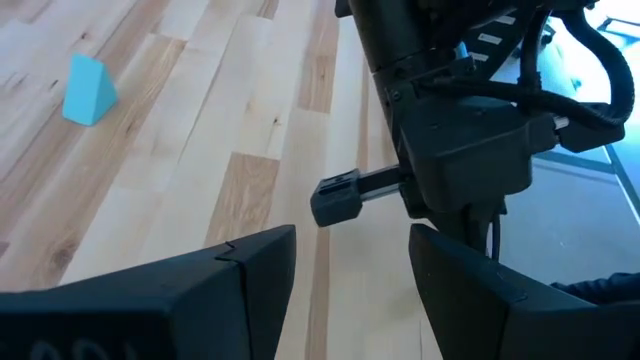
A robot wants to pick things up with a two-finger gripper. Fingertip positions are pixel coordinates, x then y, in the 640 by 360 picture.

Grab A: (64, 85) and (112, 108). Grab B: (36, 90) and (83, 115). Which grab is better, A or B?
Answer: A

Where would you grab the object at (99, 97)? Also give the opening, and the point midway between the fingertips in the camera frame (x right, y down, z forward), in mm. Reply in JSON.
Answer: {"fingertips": [[63, 87], [114, 106]], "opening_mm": 51, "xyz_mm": [-218, -80, 298]}

